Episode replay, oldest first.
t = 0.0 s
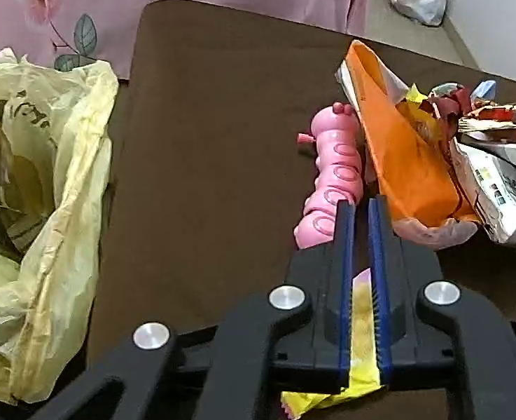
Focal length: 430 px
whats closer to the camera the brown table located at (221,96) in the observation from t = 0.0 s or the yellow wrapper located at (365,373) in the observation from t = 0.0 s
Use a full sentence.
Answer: Of the yellow wrapper located at (365,373) in the observation from t = 0.0 s and the brown table located at (221,96) in the observation from t = 0.0 s, the one nearer the lens is the yellow wrapper.
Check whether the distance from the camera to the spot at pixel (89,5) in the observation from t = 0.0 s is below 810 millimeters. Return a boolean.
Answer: true
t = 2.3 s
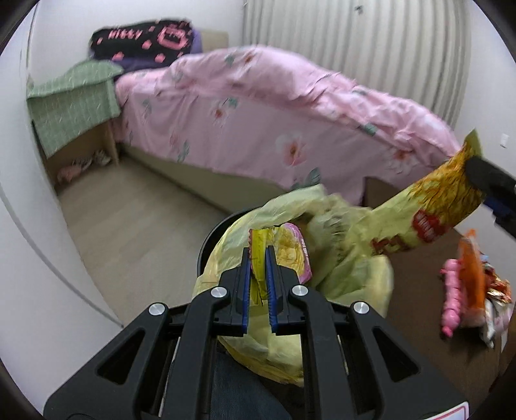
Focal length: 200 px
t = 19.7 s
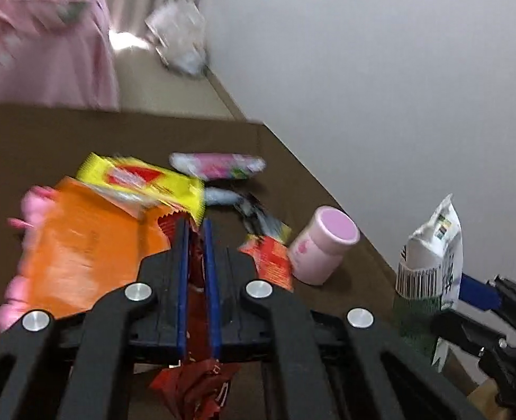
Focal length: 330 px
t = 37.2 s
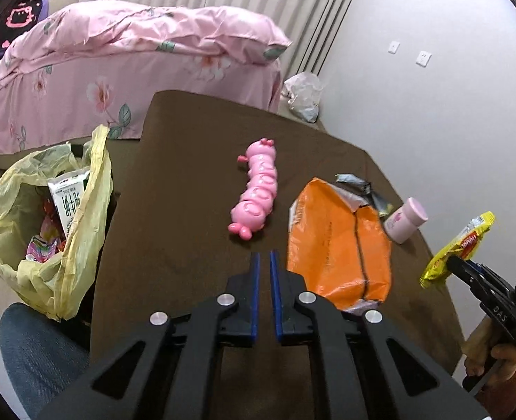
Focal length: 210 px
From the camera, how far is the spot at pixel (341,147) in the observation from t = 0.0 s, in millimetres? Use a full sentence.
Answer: The estimated depth of the spot at pixel (341,147) in the observation from t = 0.0 s from the camera is 304 millimeters.
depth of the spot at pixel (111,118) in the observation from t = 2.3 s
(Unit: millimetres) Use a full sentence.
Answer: By my estimate, the spot at pixel (111,118) in the observation from t = 2.3 s is 977 millimeters from the camera.
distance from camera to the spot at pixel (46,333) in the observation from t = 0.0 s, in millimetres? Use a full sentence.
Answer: Relative to the camera, the spot at pixel (46,333) in the observation from t = 0.0 s sits at a depth of 205 millimeters.
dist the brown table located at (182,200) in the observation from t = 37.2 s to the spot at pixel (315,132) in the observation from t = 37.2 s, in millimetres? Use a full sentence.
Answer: The direct distance between the brown table located at (182,200) in the observation from t = 37.2 s and the spot at pixel (315,132) in the observation from t = 37.2 s works out to 384 millimeters.
